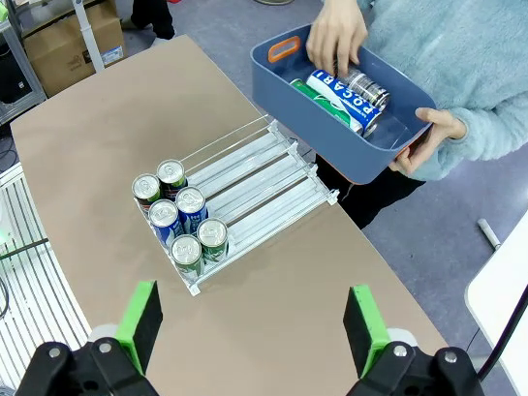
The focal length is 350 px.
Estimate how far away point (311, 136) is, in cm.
54.1
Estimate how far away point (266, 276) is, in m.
0.692
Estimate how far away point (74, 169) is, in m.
0.768
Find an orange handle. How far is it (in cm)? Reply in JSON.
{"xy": [283, 49], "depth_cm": 57.5}
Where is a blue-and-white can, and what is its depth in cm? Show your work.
Location: (163, 212)
Edges: (154, 228), (178, 218)
Span in the image = sqrt((178 - 154)**2 + (228 - 218)**2) = 26 px
Actual span ~ 4.5 cm
Depth = focal length * actual span / span in the image = 350 * 4.5 / 26 = 60.6 cm
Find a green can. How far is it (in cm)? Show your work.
Location: (212, 233)
Edges: (200, 241), (227, 239)
Span in the image = sqrt((227 - 200)**2 + (241 - 239)**2) = 27 px
Actual span ~ 4.5 cm
Depth = focal length * actual span / span in the image = 350 * 4.5 / 27 = 58.3 cm
